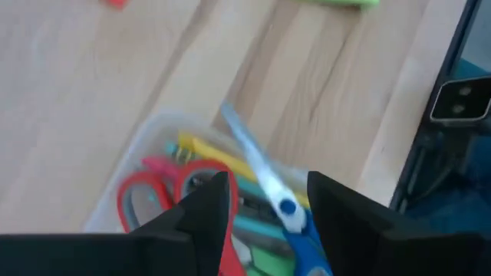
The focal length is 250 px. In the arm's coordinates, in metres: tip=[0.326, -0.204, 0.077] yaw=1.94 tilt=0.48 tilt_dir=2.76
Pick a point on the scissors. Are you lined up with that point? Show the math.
Scissors: pixel (301, 233)
Where the gripper would land: (228, 166)
Offset right in the picture: about 0.047 m
Offset up in the picture: about -0.046 m
Picture right, in the arm's axes = (cos(yaw), sin(yaw)) = (cos(1.94), sin(1.94)) = (-0.361, 0.933)
Picture up, in the arm's axes = (-sin(yaw), cos(yaw)) = (-0.933, -0.361)
Move = offset right * picture right + offset up * picture up = 0.047 * (-0.361, 0.933) + (-0.046) * (-0.933, -0.361) = (0.026, 0.060) m
Target = tip + move = (0.326, -0.204) + (0.026, 0.060) = (0.352, -0.144) m
Distance to move = sqrt(0.026^2 + 0.060^2) = 0.065 m
Lined up (within 0.02 m)? 0.065 >= 0.02, so no
